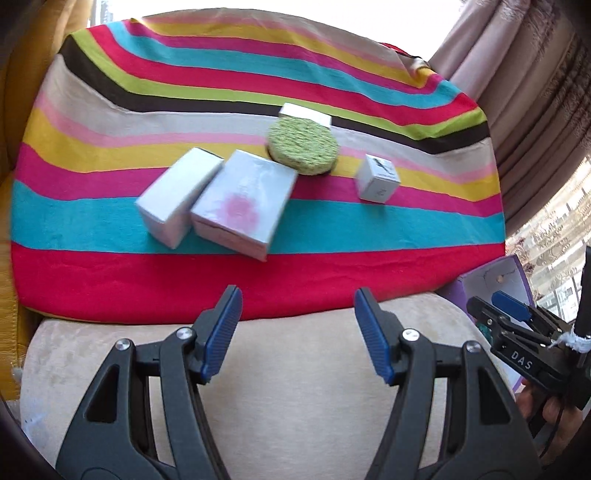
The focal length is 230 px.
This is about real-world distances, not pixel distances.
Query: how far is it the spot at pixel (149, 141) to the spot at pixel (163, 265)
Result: Straight line: 17.6 centimeters.
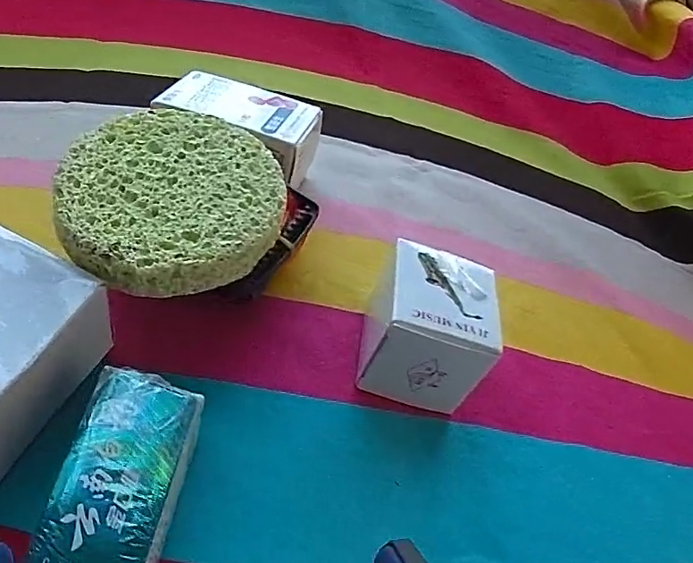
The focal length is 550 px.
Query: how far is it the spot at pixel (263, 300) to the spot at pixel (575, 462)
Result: Straight line: 14.5 centimeters.
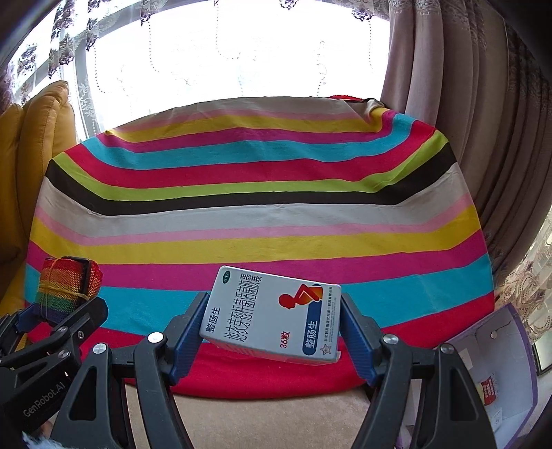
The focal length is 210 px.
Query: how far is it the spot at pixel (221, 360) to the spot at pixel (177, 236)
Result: Straight line: 20.3 centimeters.
